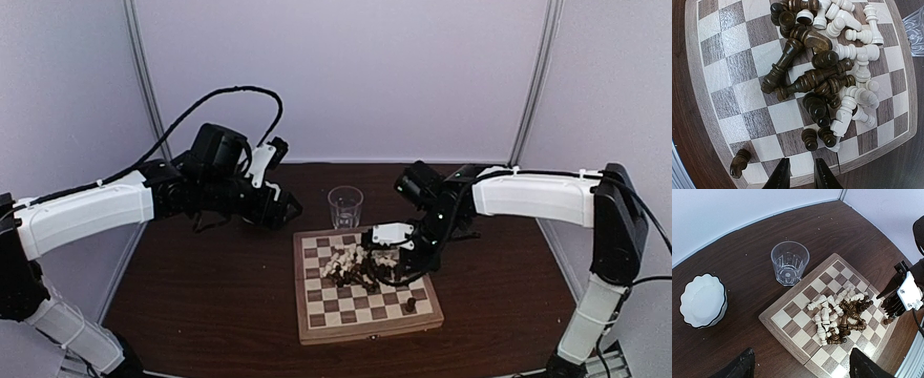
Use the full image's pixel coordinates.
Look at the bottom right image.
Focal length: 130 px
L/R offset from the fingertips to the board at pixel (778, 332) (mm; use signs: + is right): -51
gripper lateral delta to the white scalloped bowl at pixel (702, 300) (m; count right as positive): -0.263
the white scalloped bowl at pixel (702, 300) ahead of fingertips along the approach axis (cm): 17.6
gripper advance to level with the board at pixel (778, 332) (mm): 141
